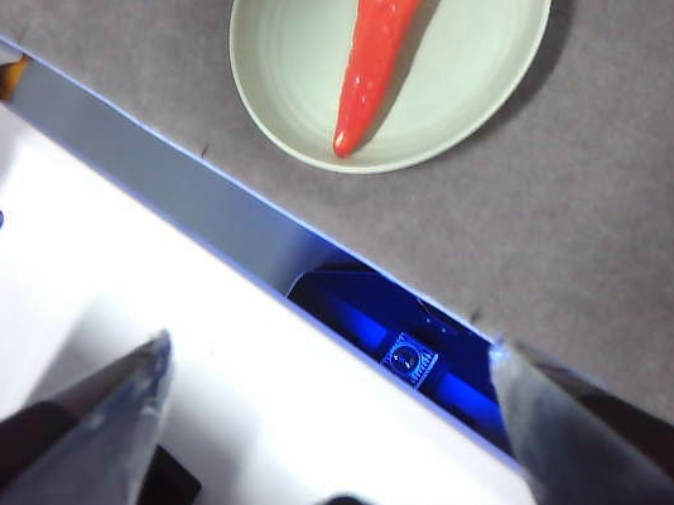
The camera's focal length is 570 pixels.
Depth to the surface at (242,25), please. (in millimeters) A rough figure will do.
Answer:
384 millimetres
How far is the surface at (143,86) from me, looking through this camera? (in millimeters) A rough figure will do.
Answer:
426 millimetres
Is the separation between the surface at (393,260) and the camera under 200 millimetres? Reply YES or NO.
Answer:
NO
Between the surface at (564,346) and the surface at (263,92), which is nearer the lens?
Answer:
the surface at (564,346)
i need the depth for the surface at (443,5)
(in millimeters) A rough figure will do.
Answer:
345 millimetres
Find the distance between the surface at (306,159) and the camera. (in millimeters) A rough figure will do.
Answer:
349 millimetres
